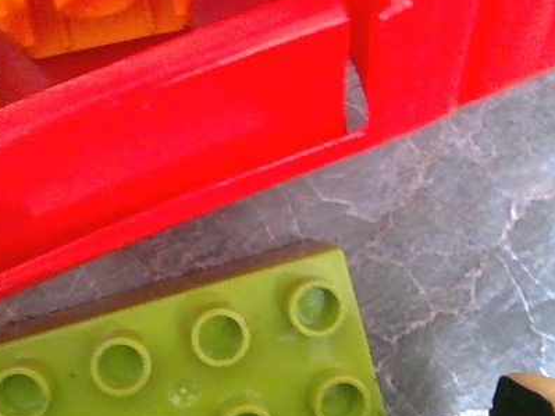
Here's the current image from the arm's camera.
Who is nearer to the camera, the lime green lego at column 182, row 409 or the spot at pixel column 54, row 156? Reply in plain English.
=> From the camera's viewpoint, the closer of the lime green lego at column 182, row 409 and the spot at pixel column 54, row 156 is the spot at pixel column 54, row 156.
